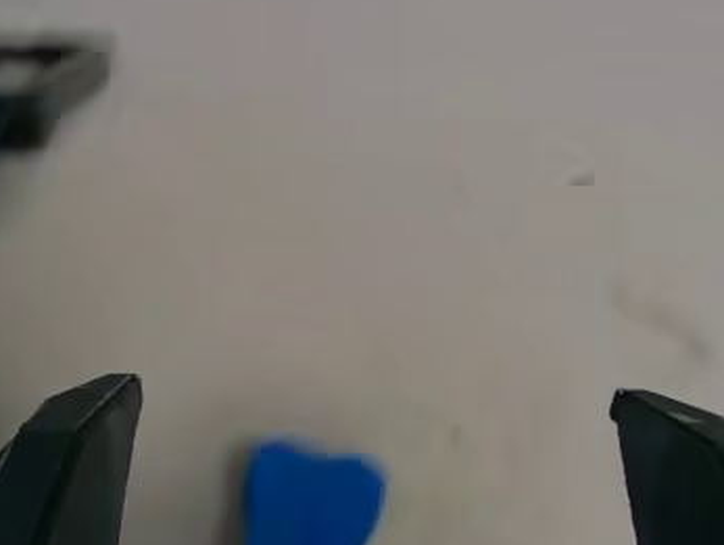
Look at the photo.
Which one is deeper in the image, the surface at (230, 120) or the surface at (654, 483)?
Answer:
The surface at (230, 120).
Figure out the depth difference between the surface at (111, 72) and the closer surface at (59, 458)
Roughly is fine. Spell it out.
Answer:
Eleven centimetres.
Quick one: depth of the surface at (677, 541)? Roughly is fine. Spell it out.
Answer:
Ten centimetres.
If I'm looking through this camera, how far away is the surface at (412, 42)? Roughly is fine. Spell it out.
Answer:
Twenty-two centimetres.
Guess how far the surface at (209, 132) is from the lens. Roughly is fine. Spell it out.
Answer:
Twenty-one centimetres.
